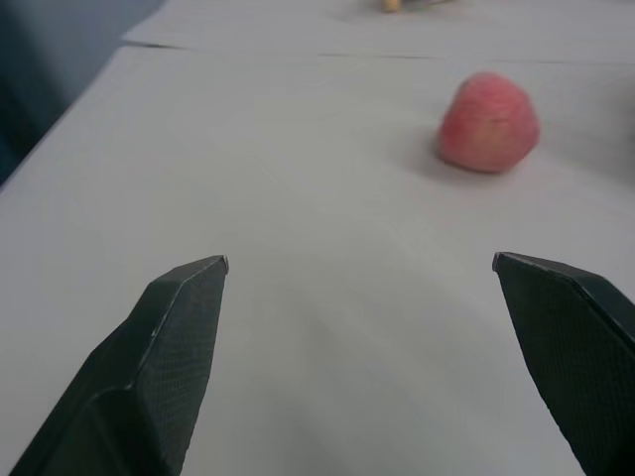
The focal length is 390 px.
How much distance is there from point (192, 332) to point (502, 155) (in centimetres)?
22.0

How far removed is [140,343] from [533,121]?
0.822 ft

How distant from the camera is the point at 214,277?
3.64 inches

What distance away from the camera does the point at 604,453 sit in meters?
0.063

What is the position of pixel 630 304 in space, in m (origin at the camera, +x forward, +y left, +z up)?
(0.066, -0.054, -0.011)

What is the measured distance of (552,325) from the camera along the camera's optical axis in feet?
0.255

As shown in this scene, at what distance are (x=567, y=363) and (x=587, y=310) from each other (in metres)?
0.012

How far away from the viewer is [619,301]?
0.220 ft

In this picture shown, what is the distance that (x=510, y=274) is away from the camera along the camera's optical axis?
95 millimetres

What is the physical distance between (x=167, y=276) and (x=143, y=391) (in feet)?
0.091

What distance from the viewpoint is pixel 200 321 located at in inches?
3.21

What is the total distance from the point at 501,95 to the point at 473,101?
0.016 meters

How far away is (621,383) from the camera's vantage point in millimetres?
60

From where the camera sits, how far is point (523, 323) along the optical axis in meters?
0.089

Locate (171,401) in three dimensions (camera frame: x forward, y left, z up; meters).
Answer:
(0.065, 0.025, -0.027)

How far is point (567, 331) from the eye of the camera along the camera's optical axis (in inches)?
2.88

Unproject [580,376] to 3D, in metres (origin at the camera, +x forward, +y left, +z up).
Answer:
(0.069, -0.047, -0.025)

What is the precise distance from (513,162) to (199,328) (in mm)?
227
